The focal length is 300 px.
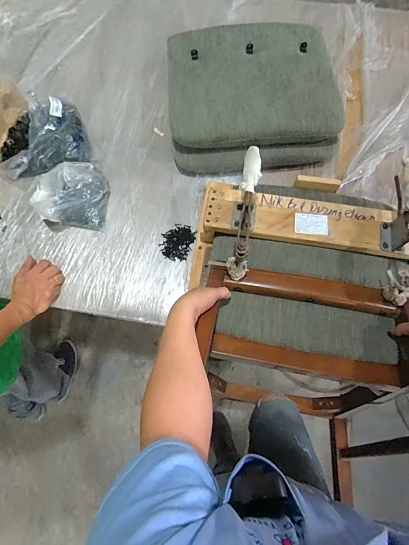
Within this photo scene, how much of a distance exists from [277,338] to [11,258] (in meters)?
0.69

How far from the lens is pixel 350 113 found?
870 mm

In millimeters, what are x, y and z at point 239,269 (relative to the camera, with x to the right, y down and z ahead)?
(72, -6, 614)

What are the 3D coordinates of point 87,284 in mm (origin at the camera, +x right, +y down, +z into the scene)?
(-291, 29, 755)

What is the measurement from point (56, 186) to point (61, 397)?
40.01 inches

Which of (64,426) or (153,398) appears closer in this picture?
(153,398)

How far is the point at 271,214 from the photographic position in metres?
0.67

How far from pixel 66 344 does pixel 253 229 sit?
1131 mm

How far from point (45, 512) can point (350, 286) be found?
4.707 ft

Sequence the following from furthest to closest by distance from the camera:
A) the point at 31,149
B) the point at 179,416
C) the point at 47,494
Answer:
the point at 47,494, the point at 31,149, the point at 179,416

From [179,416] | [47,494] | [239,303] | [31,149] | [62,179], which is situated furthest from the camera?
[47,494]

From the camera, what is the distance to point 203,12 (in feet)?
3.42

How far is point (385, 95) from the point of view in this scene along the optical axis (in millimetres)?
891

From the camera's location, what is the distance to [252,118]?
0.74 m

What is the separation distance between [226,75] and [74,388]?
1361 mm

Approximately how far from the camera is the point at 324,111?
741 millimetres

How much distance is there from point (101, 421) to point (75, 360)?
0.30 m

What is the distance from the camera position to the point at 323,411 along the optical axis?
852 millimetres

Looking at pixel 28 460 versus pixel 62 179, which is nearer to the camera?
pixel 62 179

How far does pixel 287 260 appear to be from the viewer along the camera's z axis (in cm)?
67.6

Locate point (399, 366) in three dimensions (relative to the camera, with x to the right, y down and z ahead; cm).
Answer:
(38.8, 18.7, 60.3)

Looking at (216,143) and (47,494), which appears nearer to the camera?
(216,143)

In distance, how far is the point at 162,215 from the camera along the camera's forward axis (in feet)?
2.64
